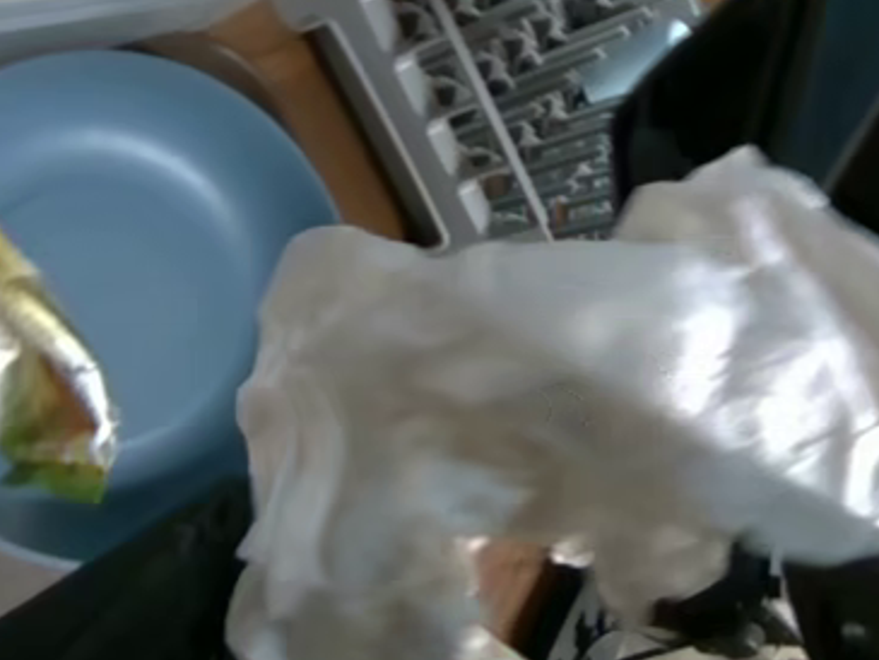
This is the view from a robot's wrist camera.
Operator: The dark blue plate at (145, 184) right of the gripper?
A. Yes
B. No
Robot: B. No
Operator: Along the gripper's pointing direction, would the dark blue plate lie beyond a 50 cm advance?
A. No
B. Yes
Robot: A. No
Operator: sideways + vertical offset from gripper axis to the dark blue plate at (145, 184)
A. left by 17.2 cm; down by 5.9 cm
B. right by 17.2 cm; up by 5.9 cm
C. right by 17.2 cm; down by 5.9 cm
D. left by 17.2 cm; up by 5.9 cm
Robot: A. left by 17.2 cm; down by 5.9 cm
